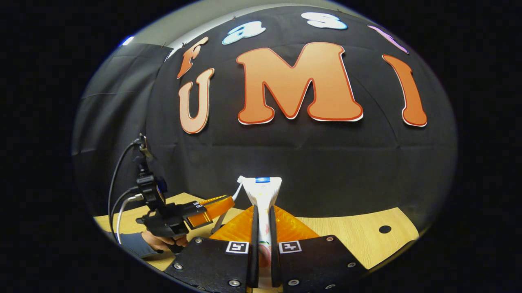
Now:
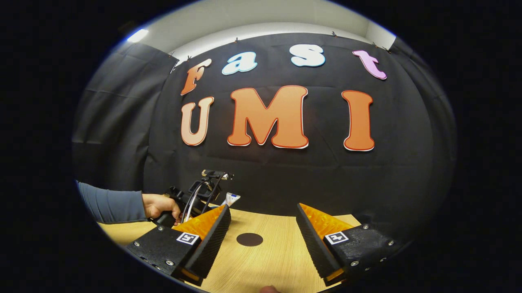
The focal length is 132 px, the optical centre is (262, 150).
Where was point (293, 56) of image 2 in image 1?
[307, 20]
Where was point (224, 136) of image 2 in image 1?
[234, 114]
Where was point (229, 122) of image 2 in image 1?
[238, 93]
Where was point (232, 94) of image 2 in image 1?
[238, 58]
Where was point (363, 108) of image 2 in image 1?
[408, 76]
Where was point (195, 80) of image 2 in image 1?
[191, 59]
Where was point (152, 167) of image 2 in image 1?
[154, 166]
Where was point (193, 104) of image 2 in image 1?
[190, 83]
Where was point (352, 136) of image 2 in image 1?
[408, 106]
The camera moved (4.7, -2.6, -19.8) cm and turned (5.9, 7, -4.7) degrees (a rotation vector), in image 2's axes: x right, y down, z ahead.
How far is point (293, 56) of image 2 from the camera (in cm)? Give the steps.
Match in image 1: (307, 20)
Lens distortion: too large to triangulate
Depth ≈ 49.6 cm
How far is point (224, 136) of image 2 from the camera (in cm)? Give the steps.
Match in image 1: (234, 114)
Lens distortion: too large to triangulate
Depth ≈ 58.7 cm
